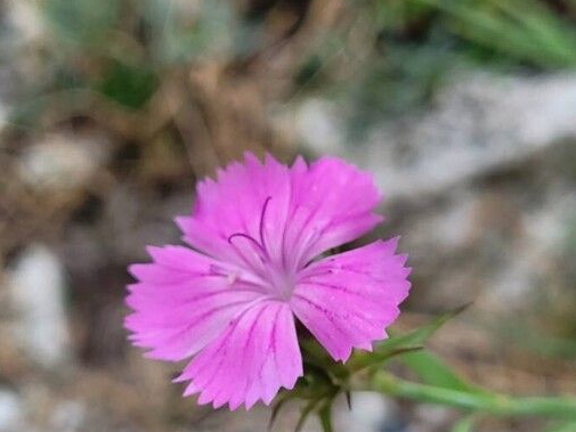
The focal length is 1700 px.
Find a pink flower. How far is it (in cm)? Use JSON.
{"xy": [267, 279], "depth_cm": 15.5}
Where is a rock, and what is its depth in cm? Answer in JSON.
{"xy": [469, 130], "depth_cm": 28.6}
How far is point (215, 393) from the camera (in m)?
0.145
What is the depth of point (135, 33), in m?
0.310
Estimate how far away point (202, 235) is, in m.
0.159
